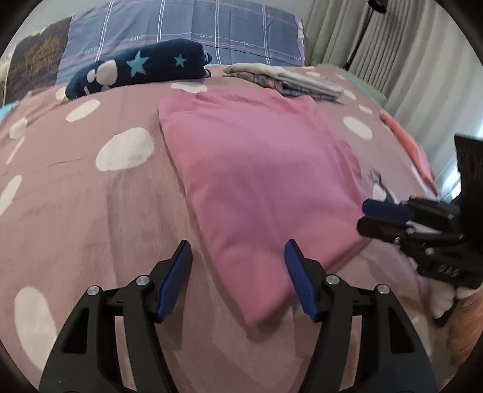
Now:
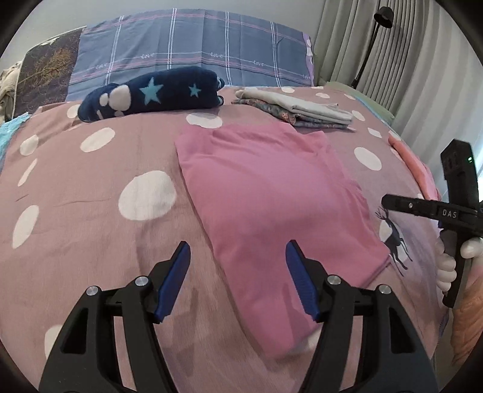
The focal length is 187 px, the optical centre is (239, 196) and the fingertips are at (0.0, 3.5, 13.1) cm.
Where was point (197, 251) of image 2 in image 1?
[170, 202]
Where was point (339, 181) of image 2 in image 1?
[327, 139]
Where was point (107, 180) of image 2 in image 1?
[87, 141]
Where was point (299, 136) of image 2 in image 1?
[285, 100]
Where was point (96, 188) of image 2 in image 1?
[76, 150]
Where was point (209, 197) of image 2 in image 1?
[188, 150]
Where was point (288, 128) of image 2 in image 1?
[275, 93]
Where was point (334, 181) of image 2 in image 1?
[321, 138]
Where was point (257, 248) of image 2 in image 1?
[238, 197]
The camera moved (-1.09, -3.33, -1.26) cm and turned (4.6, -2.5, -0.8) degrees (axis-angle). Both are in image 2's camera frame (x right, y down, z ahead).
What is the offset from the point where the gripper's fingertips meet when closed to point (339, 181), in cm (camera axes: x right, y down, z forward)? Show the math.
Match in image 1: (327, 139)
Lens distortion: too large to triangulate
Depth ~ 22.5 cm
Right of the camera ~ 13.6 cm
Down from the camera ~ -2.1 cm
From the fingertips = (right, down, depth) - fingertips = (13.6, -2.1, 22.5) - (0.0, 3.5, 13.1) = (13.6, -5.6, 9.4) cm
Would closing now pinch that exact spot? no
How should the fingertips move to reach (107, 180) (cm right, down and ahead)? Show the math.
Match in image 1: (87, 141)
Lens distortion: too large to triangulate
Depth ~ 17.9 cm
Right of the camera ~ -15.5 cm
Down from the camera ~ -1.9 cm
From the fingertips = (right, down, depth) - fingertips = (-15.5, -1.9, 17.9) - (0.0, 3.5, 13.1) = (-15.5, -5.4, 4.8) cm
Would closing now pinch that exact spot? no
